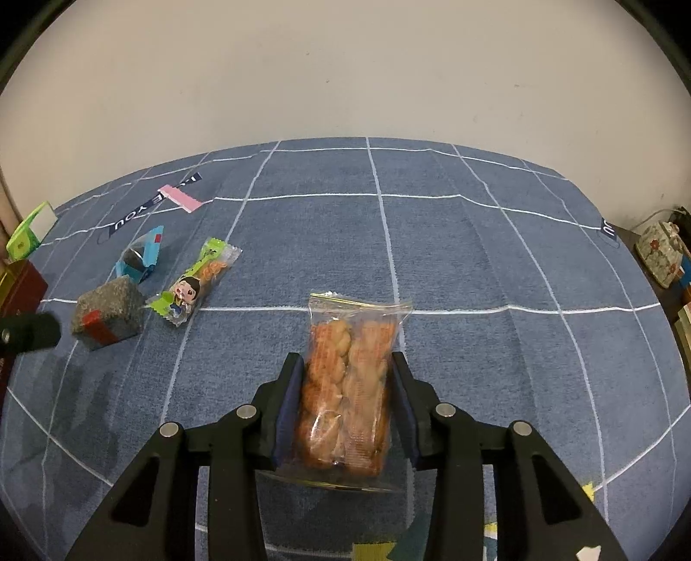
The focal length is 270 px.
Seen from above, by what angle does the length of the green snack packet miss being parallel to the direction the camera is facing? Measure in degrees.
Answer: 19 deg.
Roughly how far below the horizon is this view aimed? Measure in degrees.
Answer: 49 deg.
